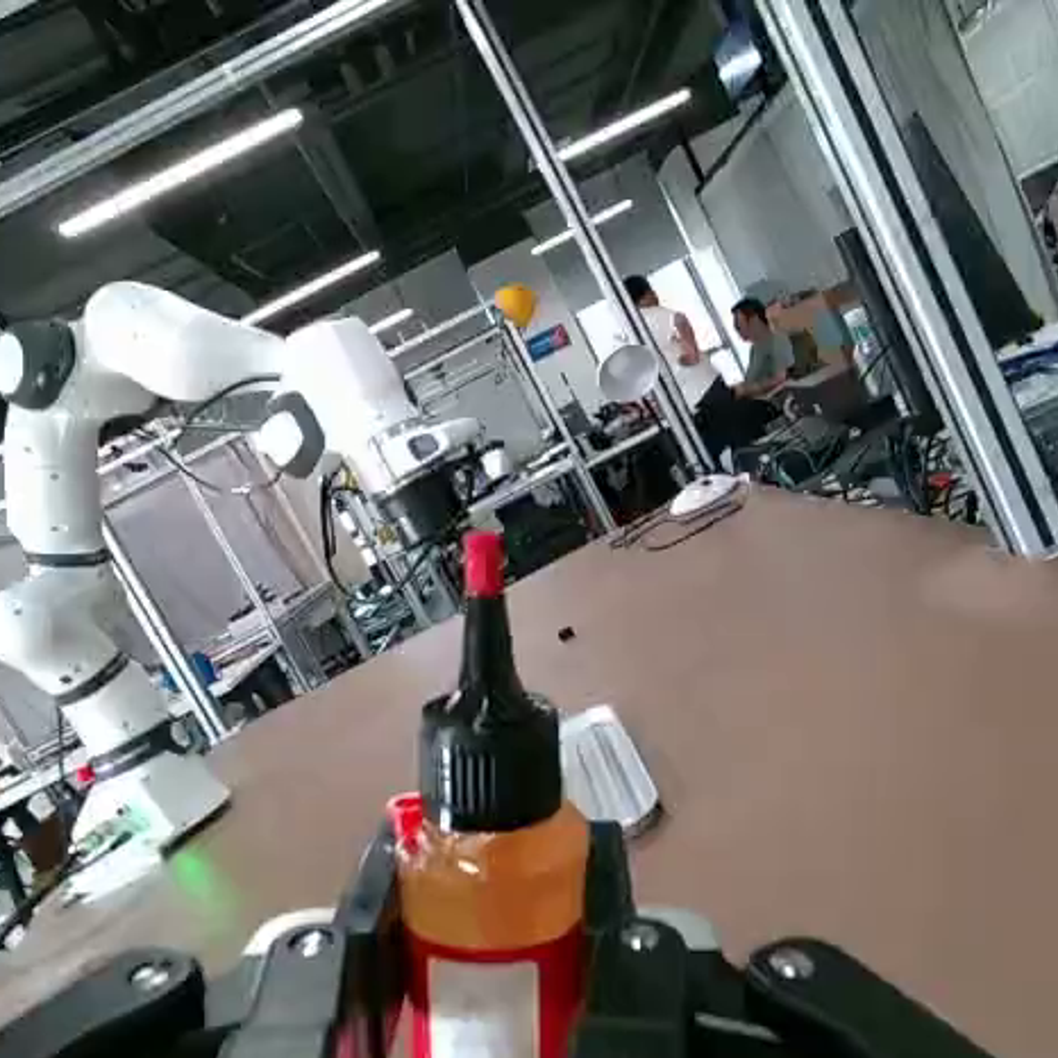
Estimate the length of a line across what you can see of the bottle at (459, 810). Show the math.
Physical span: about 2.7 cm
Opposite edges: (396, 810), (575, 810)
Span in pixels = 575 - 396 = 179 px
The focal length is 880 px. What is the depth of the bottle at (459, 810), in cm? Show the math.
Depth = focal length * physical span / span in pixels = 880 * 2.7 / 179 = 13.3 cm
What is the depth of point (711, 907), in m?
0.473
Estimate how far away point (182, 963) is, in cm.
11.3
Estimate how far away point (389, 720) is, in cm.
124.4
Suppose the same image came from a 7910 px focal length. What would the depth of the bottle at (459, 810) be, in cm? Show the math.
Depth = focal length * physical span / span in pixels = 7910 * 2.7 / 179 = 119.3 cm
